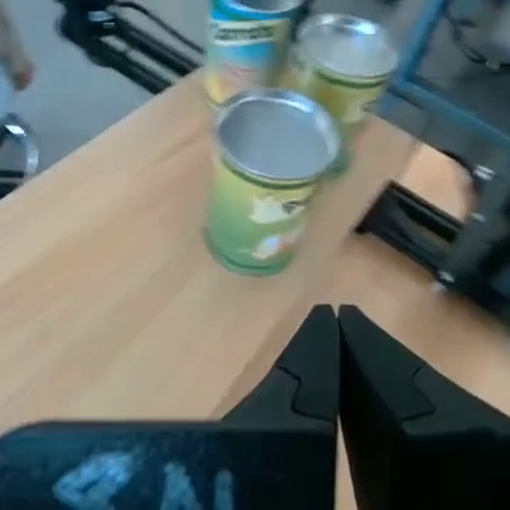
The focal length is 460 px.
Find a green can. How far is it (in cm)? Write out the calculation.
Location: (343, 57)
Endpoints: (295, 44), (378, 97)
Apparent span = sqrt((378 - 295)^2 + (97 - 44)^2) = 98 px
True span: about 6.3 cm
Depth = focal length * true span / apparent span = 460 * 6.3 / 98 = 29.6 cm
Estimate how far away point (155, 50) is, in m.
0.61
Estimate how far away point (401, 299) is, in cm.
49.4
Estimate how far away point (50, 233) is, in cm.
29.3
